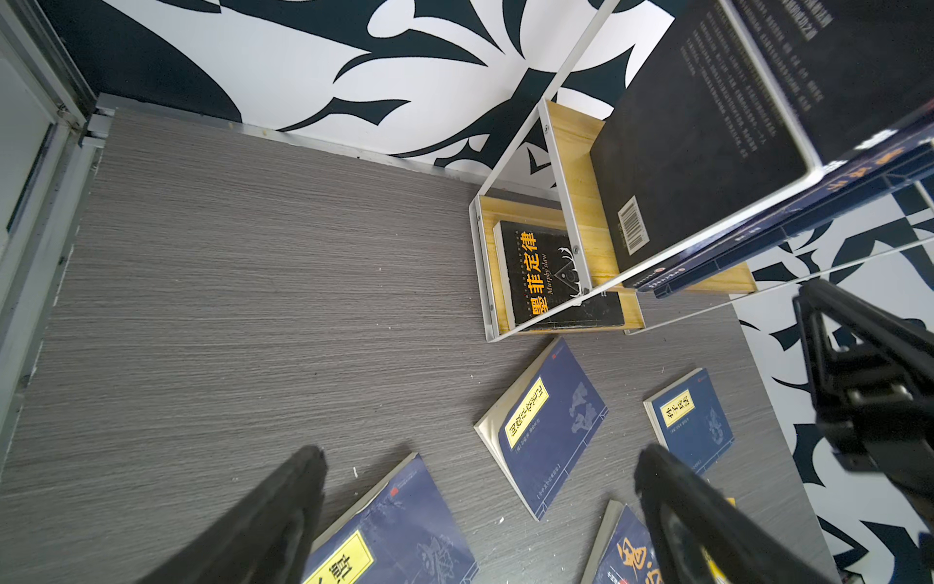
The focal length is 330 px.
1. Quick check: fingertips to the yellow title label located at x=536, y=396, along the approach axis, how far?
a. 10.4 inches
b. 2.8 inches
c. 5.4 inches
a.
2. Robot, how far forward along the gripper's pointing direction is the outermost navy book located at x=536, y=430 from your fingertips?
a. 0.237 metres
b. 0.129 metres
a.
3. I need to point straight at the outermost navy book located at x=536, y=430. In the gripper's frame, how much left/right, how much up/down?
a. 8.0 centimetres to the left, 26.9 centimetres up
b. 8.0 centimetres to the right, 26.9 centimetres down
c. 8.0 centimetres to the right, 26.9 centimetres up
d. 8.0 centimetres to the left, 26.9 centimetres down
b.
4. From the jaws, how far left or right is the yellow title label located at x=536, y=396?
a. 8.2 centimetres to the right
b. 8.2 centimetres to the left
a.
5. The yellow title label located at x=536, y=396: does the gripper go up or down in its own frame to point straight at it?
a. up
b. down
b.
